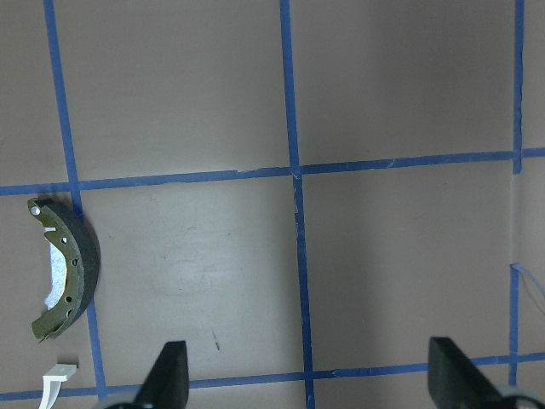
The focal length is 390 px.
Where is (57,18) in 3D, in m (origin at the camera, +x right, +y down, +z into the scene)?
(-0.222, -0.192, 0.401)

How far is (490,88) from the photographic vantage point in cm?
41.9

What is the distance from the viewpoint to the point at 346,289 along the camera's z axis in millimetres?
446

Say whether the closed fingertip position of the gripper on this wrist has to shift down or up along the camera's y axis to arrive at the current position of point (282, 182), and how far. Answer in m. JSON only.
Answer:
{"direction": "up", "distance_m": 0.083}

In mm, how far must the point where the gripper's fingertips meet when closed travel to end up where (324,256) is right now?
283

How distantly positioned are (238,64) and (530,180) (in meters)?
0.341

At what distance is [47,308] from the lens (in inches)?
17.36

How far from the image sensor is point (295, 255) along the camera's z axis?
439 millimetres

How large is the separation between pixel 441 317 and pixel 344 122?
248 millimetres

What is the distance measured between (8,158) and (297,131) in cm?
30.9

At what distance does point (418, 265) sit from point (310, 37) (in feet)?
0.896

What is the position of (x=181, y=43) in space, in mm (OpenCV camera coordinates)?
(-96, -167, 407)

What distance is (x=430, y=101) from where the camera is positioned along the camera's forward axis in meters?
0.419

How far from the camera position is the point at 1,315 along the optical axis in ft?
1.449

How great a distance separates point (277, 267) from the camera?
1.446 feet

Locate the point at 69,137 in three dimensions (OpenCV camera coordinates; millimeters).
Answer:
(-217, -72, 417)

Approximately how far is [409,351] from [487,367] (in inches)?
3.78

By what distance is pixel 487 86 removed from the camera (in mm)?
419

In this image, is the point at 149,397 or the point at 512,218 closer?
the point at 149,397

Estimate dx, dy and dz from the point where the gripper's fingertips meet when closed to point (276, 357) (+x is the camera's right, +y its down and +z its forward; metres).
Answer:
(-0.011, 0.117, 0.295)

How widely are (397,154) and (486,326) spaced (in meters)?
0.227

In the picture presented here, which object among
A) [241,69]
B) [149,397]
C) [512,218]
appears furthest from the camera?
[512,218]

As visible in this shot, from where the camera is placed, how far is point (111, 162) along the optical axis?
422mm

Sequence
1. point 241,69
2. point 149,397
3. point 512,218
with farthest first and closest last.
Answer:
point 512,218 → point 241,69 → point 149,397

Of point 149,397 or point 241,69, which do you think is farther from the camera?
point 241,69

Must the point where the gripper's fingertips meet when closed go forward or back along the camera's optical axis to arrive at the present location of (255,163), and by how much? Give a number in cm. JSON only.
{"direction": "forward", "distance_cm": 26.4}

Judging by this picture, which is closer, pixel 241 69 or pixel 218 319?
pixel 241 69
